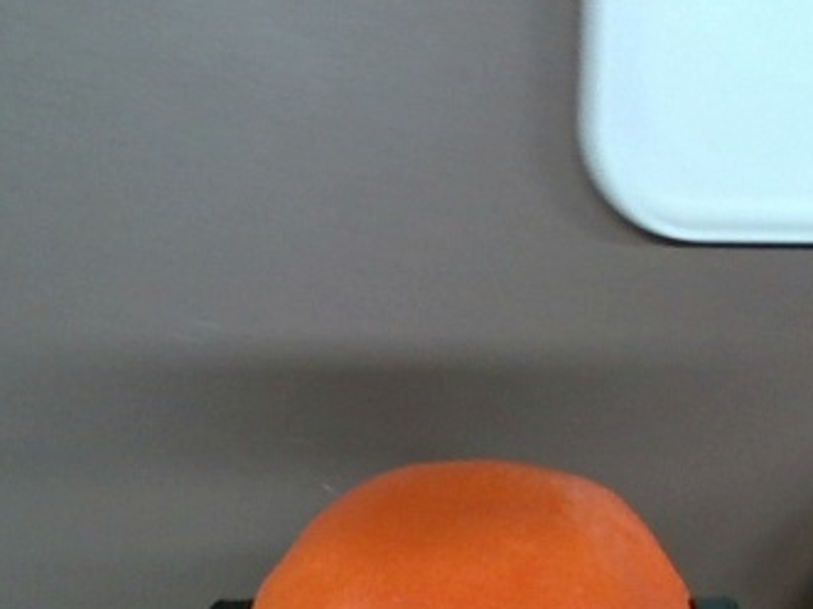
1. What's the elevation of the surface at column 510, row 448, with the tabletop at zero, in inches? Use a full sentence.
Relative to the tabletop, the height of the surface at column 510, row 448 is 0.0 inches.
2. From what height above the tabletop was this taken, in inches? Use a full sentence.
The camera is 10.4 inches above the tabletop.
